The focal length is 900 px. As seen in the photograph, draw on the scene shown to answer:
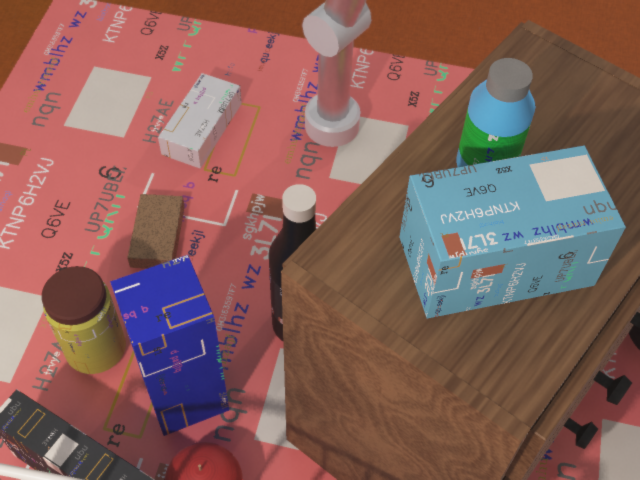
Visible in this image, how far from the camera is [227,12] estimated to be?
7.982ft

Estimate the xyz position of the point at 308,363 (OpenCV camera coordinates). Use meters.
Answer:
(-0.009, 0.100, 0.730)

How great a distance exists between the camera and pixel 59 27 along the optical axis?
4.063 feet

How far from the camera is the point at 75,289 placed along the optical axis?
86.8 centimetres

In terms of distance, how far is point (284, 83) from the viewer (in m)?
1.189

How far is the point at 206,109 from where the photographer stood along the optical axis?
1.114 metres

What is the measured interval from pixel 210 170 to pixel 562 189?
0.592m

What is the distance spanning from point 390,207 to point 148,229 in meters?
0.431

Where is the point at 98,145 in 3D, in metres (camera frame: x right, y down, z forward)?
(-0.277, -0.118, 1.124)

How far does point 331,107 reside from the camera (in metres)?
1.086

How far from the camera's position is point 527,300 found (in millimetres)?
634

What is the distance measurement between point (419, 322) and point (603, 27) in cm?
203.8

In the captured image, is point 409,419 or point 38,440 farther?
point 38,440

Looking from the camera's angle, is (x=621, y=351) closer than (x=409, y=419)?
No

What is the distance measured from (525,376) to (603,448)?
0.370 m

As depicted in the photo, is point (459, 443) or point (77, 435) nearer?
point (459, 443)

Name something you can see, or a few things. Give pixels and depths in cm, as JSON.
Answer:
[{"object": "box", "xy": [156, 230], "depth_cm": 102.8}]

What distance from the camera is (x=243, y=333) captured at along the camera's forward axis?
98.2 cm
